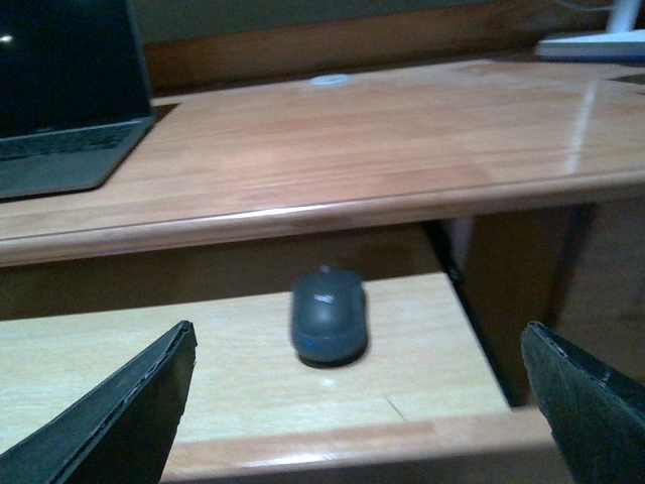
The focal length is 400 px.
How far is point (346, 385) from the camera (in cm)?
26.2
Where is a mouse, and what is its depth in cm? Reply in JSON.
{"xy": [328, 317], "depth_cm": 27.3}
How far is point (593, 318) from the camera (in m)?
0.395
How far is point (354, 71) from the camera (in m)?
0.697
